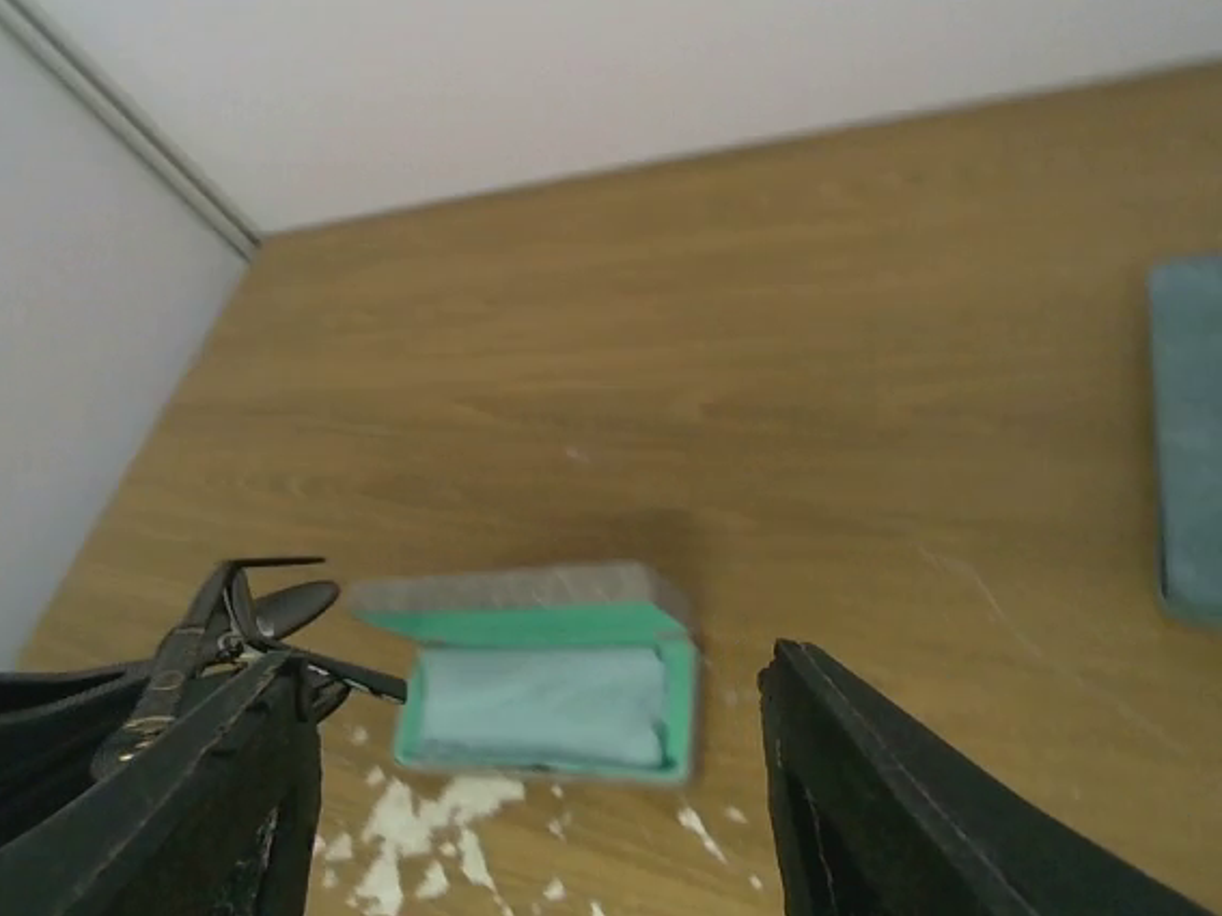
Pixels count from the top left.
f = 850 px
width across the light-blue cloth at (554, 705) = 2.2 inches.
